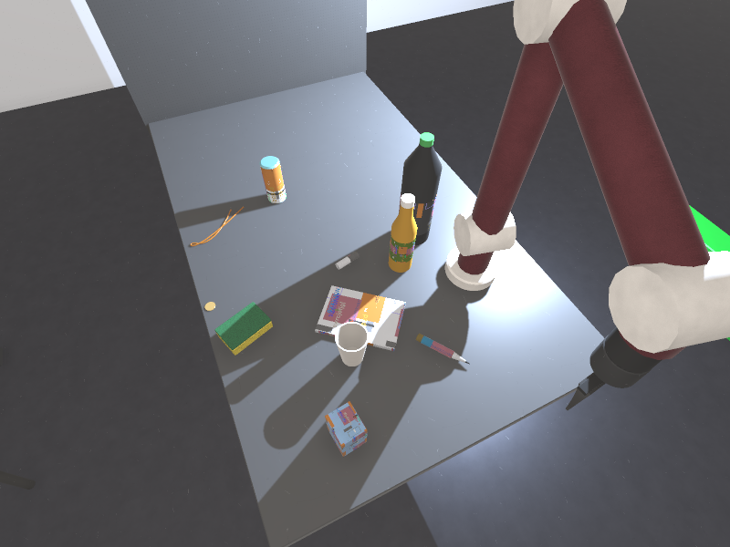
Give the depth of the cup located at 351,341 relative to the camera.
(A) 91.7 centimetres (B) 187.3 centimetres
(A) 91.7 centimetres
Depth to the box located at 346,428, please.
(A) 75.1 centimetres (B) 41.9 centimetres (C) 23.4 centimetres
(A) 75.1 centimetres
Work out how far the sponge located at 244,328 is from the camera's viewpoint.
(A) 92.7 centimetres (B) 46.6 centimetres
(A) 92.7 centimetres
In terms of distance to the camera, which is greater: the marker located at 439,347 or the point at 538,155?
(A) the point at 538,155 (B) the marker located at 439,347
(A) the point at 538,155
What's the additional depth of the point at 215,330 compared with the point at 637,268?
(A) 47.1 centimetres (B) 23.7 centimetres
(A) 47.1 centimetres
